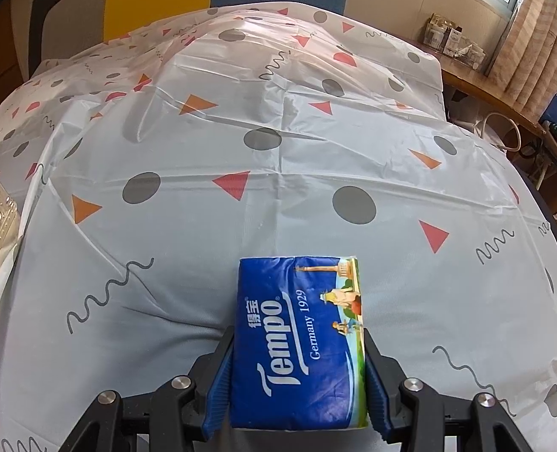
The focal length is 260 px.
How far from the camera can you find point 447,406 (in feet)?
0.183

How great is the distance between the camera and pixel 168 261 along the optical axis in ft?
0.472

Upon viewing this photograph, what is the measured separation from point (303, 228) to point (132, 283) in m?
0.111

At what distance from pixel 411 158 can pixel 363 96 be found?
5.09 inches

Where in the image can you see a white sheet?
(303, 145)

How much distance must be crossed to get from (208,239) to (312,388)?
0.347 ft

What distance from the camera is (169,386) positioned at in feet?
0.222

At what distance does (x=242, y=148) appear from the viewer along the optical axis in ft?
0.677

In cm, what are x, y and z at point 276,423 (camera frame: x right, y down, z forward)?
(-0.2, 6.8, 7.2)

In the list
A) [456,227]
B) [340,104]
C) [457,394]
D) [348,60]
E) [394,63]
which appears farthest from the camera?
[394,63]

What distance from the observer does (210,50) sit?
246 mm

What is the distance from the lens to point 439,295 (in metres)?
0.141

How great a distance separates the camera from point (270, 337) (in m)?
0.089

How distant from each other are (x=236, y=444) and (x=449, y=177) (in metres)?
0.275

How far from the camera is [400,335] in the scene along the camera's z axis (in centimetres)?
12.4

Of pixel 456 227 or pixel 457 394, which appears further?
pixel 456 227

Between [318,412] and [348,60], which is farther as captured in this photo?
[348,60]

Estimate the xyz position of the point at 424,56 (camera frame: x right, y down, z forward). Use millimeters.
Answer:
(316, -407, 436)
